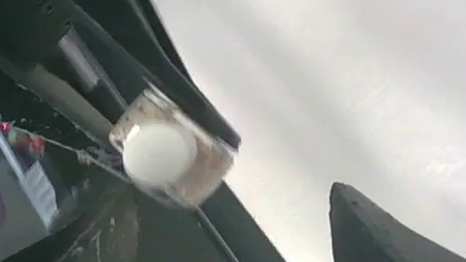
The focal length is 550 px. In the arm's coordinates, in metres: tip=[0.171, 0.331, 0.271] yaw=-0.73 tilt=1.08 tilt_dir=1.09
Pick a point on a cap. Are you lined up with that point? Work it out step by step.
Cap: at (159, 152)
Where the gripper would land if it went straight down: (393, 202)
Error right in the image ≈ -0.023 m
Error up in the image ≈ 0.013 m
Image right, in the arm's axes = (cos(yaw), sin(yaw)) = (cos(-0.73), sin(-0.73)) = (0.745, -0.667)
Image up, in the arm's axes = (-sin(yaw), cos(yaw)) = (0.667, 0.745)
Move = error right · image right + error up · image up = -0.023 · (0.745, -0.667) + 0.013 · (0.667, 0.745) = (-0.008, 0.025) m
New position = tip + move = (0.171, 0.331) + (-0.008, 0.025) = (0.163, 0.356) m
Distance to move = √((-0.008)² + 0.025²) = 0.026 m
Lined up (within 0.02 m)? 0.026 ≥ 0.02, so no
